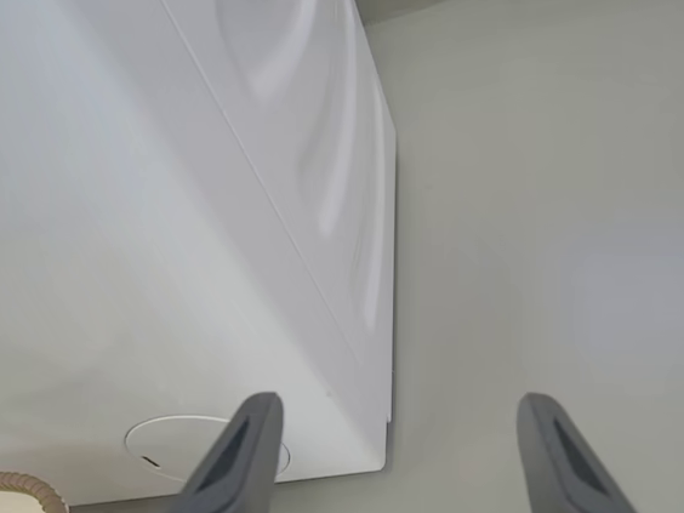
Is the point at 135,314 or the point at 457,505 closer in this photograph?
the point at 135,314

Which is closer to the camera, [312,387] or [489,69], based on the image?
[312,387]

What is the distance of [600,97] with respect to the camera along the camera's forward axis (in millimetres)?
609

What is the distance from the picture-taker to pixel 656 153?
530 millimetres

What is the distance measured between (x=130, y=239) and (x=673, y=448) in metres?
0.340

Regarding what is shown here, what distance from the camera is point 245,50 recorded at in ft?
0.999

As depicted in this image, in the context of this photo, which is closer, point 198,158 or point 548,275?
point 198,158

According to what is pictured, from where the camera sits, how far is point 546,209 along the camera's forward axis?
1.748 ft

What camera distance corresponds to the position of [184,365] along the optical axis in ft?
1.024

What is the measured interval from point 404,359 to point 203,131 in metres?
0.288

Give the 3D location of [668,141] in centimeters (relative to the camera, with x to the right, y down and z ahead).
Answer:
(30.1, -10.7, 53.5)

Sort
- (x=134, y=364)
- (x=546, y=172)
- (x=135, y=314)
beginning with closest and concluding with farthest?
(x=135, y=314) → (x=134, y=364) → (x=546, y=172)

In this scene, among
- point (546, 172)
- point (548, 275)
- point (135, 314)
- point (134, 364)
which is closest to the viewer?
point (135, 314)

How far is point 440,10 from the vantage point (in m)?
0.859

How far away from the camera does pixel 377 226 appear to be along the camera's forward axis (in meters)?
0.505

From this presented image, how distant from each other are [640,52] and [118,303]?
0.605m

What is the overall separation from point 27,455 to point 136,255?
0.794 feet

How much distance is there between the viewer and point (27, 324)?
29.3cm

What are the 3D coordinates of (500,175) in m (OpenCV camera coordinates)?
(0.158, -0.080, 0.586)

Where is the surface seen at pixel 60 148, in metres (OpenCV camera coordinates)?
(-0.098, -0.038, 0.218)

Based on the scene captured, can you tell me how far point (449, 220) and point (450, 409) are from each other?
0.666 feet

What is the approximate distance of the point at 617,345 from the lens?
0.417m

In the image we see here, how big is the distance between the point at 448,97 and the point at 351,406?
46.9 centimetres
